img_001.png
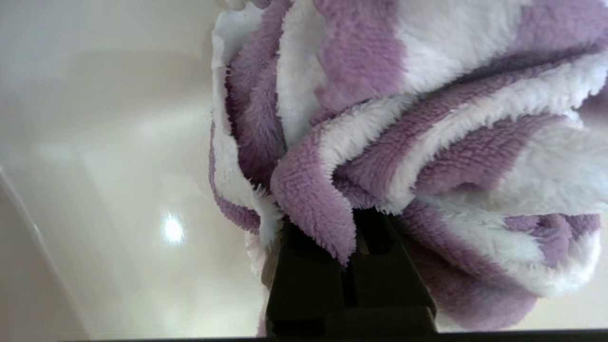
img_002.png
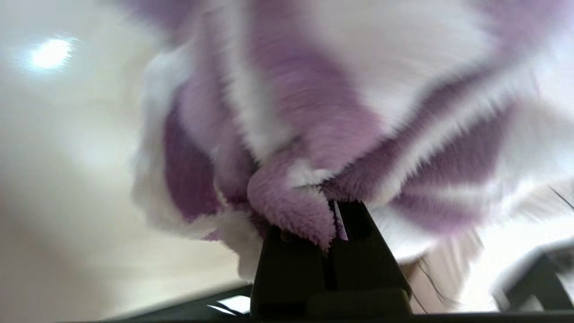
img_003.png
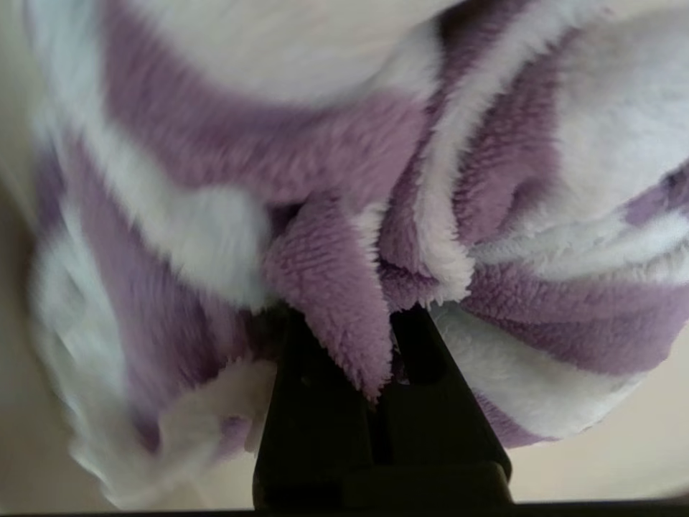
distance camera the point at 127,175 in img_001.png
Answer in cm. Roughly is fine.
16 cm
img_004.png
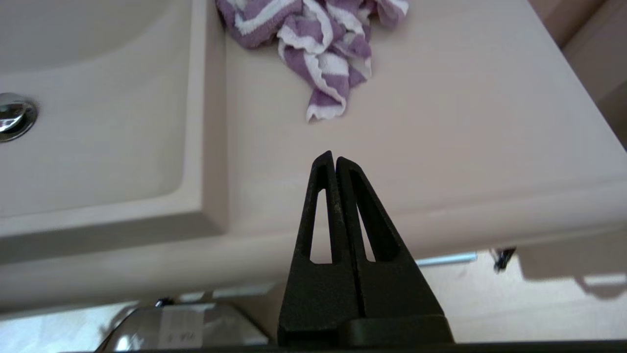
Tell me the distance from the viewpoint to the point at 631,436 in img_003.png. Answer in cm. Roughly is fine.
17 cm
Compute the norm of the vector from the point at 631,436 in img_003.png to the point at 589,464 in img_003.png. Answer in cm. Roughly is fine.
2 cm
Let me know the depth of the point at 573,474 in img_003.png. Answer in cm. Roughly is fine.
18 cm
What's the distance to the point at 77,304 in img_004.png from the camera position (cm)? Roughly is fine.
28 cm
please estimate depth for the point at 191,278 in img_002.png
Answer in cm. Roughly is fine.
17 cm
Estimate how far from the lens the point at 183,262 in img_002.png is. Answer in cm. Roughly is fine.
16 cm
